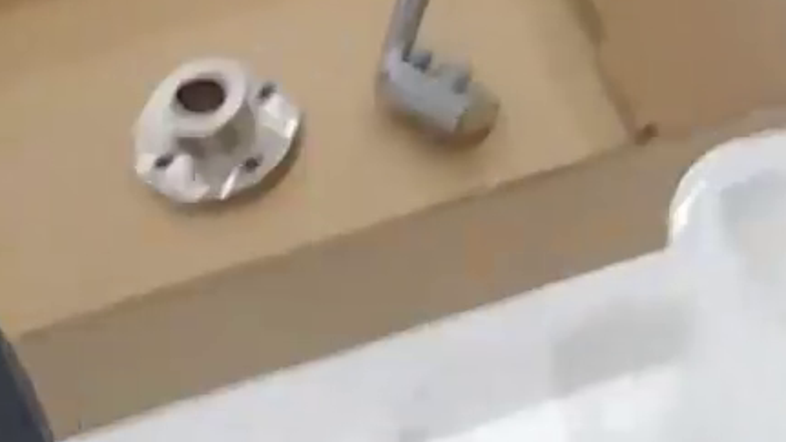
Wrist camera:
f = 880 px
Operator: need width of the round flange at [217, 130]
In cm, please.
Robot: 4.8
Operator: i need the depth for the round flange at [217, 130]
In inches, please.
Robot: 10.7
